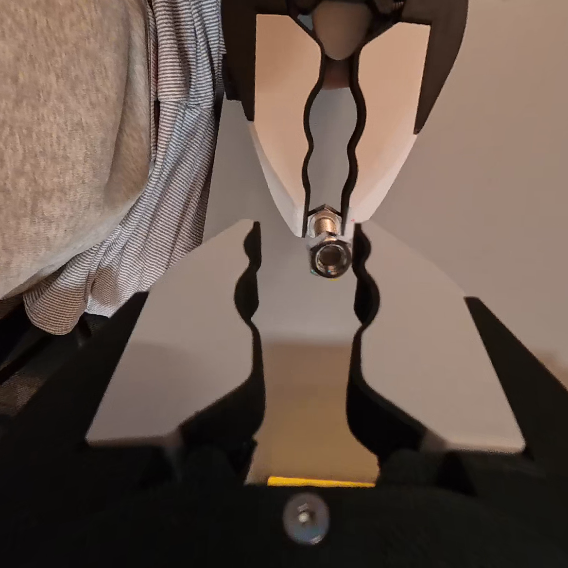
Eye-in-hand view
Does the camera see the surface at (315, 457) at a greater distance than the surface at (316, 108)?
Yes

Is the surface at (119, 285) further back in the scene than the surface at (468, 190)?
Yes

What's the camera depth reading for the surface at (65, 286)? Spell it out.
Three hundred eighty-seven millimetres

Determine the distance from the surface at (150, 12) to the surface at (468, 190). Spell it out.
Two hundred eighty-one millimetres

